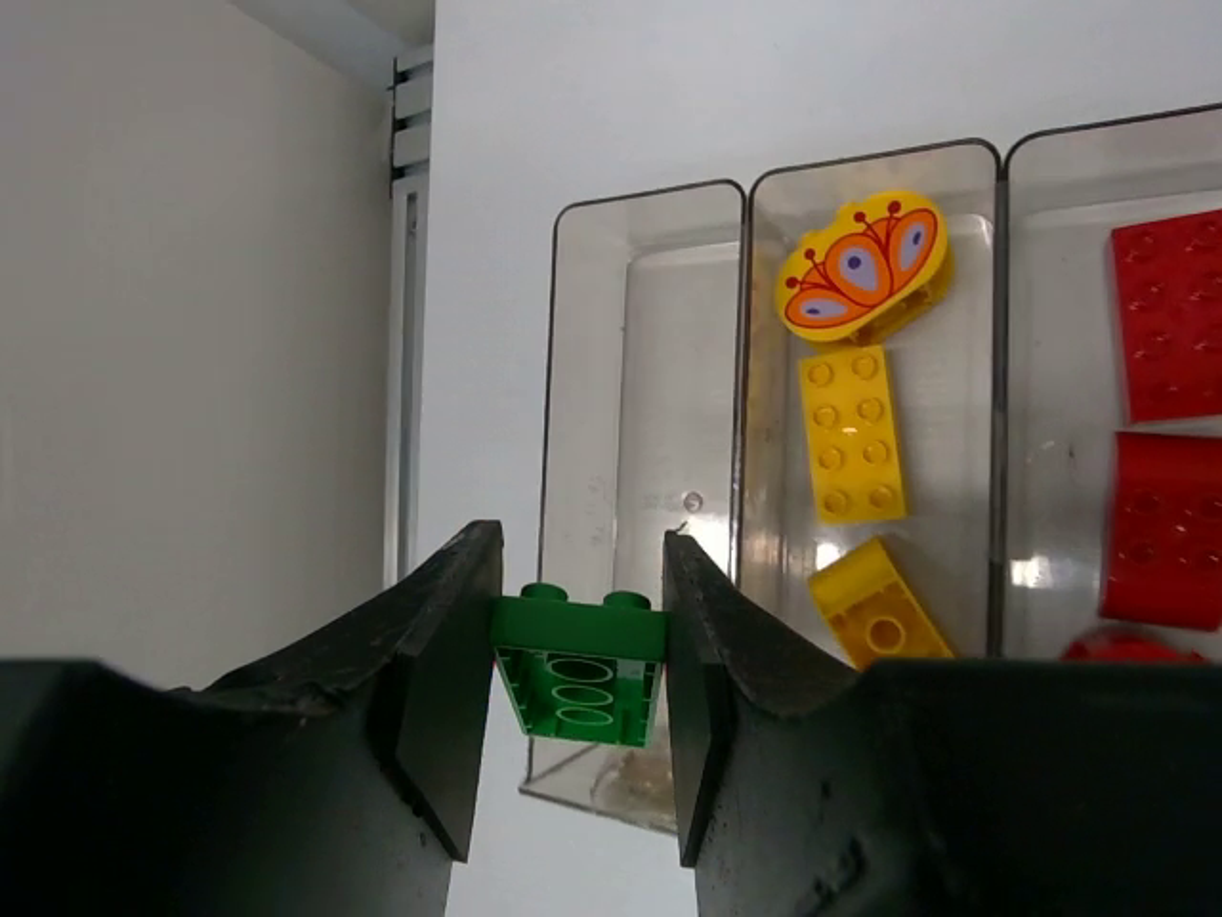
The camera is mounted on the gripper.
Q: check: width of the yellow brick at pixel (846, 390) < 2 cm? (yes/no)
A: no
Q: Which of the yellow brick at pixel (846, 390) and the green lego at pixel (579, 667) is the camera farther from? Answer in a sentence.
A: Out of the yellow brick at pixel (846, 390) and the green lego at pixel (579, 667), the one further from the camera is the yellow brick.
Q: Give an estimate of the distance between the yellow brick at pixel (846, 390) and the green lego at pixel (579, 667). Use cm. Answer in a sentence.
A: The yellow brick at pixel (846, 390) and the green lego at pixel (579, 667) sit about 17.6 cm from each other.
